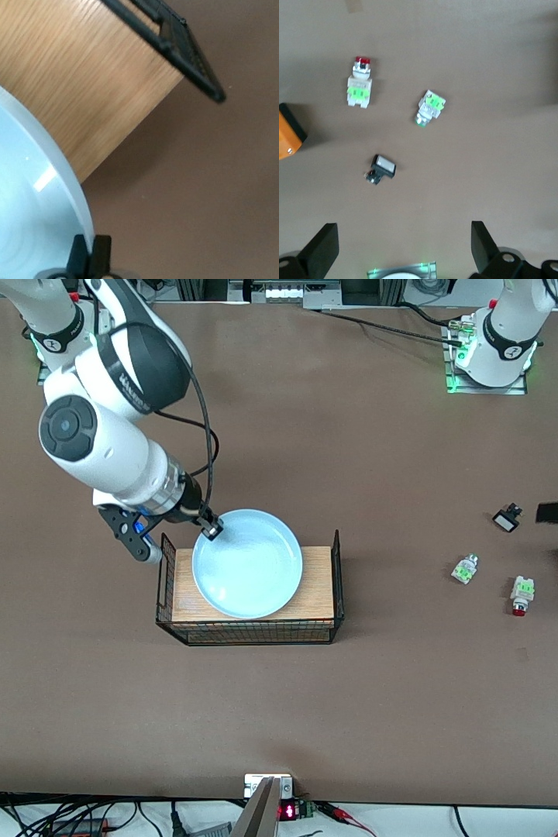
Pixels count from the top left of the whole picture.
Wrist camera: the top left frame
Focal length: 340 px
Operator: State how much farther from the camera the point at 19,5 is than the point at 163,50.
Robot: 6.5 cm, approximately.
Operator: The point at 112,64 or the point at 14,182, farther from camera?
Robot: That's the point at 112,64.
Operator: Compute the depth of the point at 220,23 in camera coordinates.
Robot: I'd estimate 34.2 cm.
